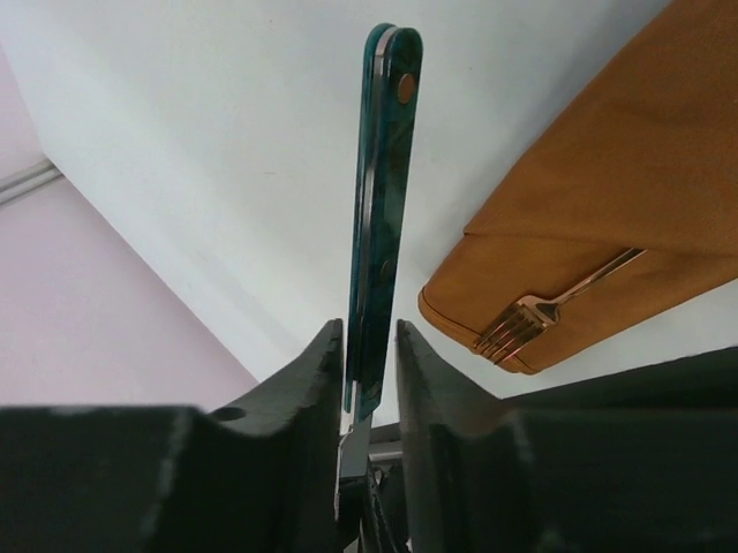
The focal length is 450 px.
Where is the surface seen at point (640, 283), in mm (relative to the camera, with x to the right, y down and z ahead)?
(117, 2, 196)

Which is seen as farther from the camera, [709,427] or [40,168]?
[40,168]

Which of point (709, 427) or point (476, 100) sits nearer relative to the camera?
point (709, 427)

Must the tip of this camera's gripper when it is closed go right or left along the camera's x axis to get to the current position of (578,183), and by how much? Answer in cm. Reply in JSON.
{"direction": "right", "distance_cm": 8.4}

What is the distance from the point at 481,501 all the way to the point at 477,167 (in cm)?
20.2

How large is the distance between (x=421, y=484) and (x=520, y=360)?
211 mm

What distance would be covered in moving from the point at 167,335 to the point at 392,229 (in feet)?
2.592

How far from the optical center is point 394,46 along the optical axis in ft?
0.300

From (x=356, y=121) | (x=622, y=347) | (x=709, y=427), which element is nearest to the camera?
(x=709, y=427)

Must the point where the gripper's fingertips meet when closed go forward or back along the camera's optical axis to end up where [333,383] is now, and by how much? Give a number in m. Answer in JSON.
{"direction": "back", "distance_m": 0.031}

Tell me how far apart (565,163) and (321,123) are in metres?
0.162

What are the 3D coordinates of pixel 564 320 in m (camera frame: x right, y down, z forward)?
(0.102, 0.022, 0.241)

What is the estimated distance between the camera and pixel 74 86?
1.696 feet

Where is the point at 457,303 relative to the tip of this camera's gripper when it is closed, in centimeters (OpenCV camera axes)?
(5.1, -0.2, 12.4)

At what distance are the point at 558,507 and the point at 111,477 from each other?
0.104 feet

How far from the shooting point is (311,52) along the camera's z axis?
0.839 feet

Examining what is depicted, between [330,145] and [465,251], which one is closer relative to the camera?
[465,251]

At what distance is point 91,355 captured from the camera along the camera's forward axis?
74.9 centimetres

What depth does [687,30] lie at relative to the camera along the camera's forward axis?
0.131 metres

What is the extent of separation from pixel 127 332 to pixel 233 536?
0.845m

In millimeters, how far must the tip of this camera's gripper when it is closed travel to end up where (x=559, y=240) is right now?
105

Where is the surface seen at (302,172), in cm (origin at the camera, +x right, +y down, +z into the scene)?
(-5.3, -7.9, 33.2)

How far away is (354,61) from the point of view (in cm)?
24.0

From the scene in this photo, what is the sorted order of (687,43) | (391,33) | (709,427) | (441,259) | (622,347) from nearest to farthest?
1. (709,427)
2. (391,33)
3. (687,43)
4. (622,347)
5. (441,259)

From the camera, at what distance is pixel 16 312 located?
732 mm

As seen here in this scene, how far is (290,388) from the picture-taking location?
89mm

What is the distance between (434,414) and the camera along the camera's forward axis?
0.076 metres
